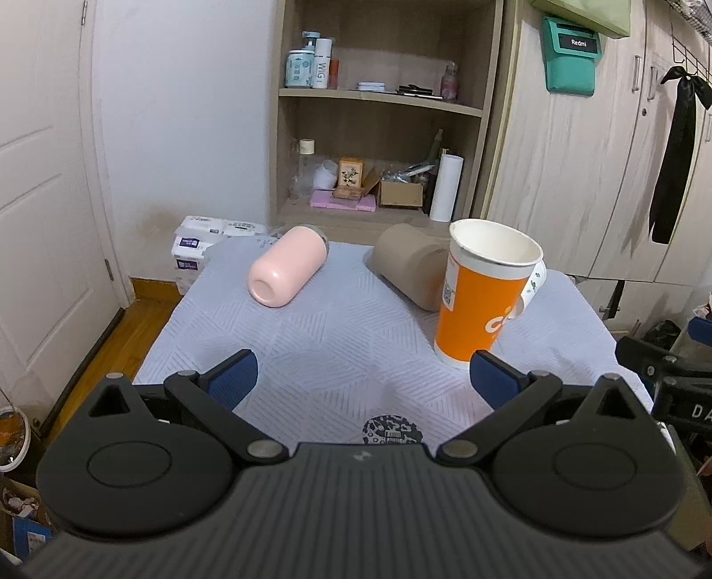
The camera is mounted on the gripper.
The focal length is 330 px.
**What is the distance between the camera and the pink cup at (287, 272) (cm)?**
35.9cm

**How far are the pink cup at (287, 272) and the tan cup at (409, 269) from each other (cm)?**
13.9cm

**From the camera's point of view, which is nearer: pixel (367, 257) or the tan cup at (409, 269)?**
the tan cup at (409, 269)

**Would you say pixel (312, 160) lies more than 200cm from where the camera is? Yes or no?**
no

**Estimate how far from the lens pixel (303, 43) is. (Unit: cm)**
66.2cm

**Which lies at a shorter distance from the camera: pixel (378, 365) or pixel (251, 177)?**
pixel (378, 365)

